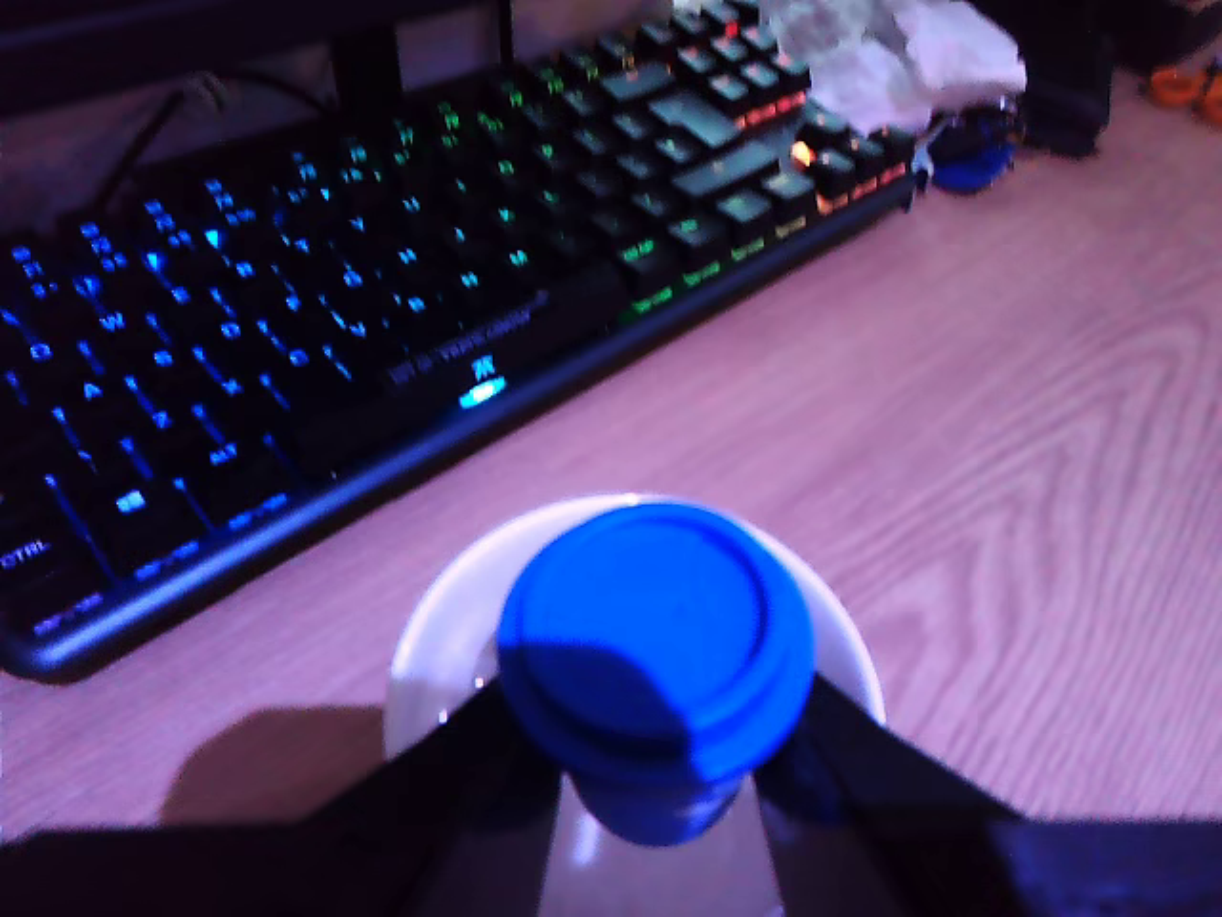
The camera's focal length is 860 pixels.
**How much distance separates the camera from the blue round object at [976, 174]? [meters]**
approx. 0.388 m

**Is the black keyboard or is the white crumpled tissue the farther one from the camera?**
the white crumpled tissue

